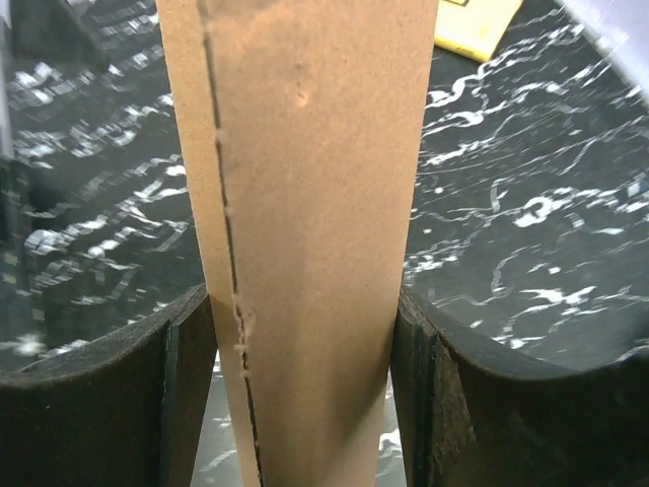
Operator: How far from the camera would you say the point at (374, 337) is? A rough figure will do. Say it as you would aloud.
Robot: one hundred twenty millimetres
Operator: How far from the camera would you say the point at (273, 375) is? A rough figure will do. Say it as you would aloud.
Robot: ninety-seven millimetres
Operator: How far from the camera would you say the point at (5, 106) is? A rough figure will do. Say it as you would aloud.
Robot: five hundred twenty-six millimetres
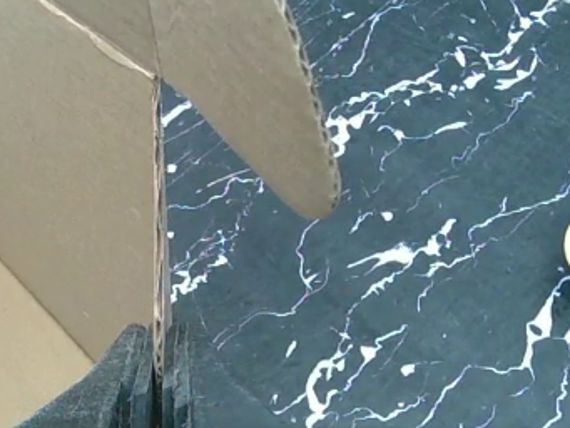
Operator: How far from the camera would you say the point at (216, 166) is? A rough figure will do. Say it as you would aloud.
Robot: four hundred fourteen millimetres
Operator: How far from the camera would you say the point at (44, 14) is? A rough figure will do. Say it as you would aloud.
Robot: one hundred fifty-seven millimetres
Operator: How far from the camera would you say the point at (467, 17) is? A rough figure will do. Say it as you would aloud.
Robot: four hundred fifty-nine millimetres
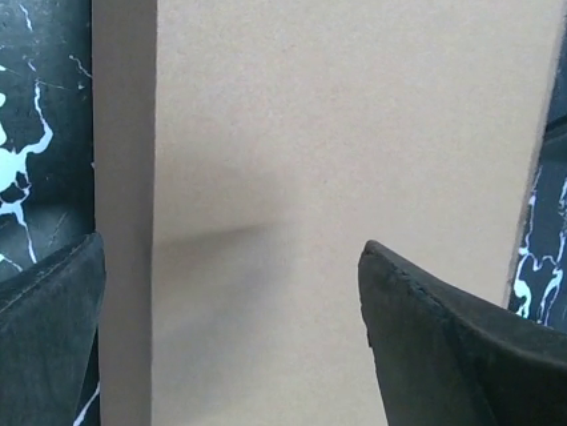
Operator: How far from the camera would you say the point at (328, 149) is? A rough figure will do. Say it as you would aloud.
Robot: one hundred seventy-three millimetres
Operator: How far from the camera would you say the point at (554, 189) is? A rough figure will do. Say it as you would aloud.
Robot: three hundred eighty-eight millimetres
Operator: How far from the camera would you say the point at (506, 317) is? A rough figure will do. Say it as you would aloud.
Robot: ninety-five millimetres
